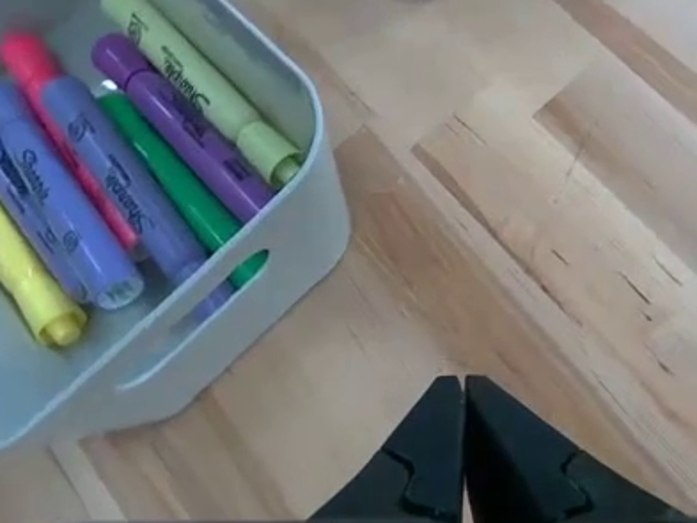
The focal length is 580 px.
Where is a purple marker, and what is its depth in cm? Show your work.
Location: (110, 279)
Edges: (35, 208), (76, 182)
Apparent span = √((76 - 35)² + (208 - 182)²) = 49 px
Real span ≈ 1.8 cm
Distance from the camera = focal length · real span / apparent span = 580 · 1.8 / 49 = 21.3 cm
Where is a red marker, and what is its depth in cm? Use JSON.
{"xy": [23, 54], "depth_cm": 24.6}
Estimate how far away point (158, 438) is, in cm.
22.2
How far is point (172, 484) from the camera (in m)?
0.217
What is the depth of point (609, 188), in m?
0.225
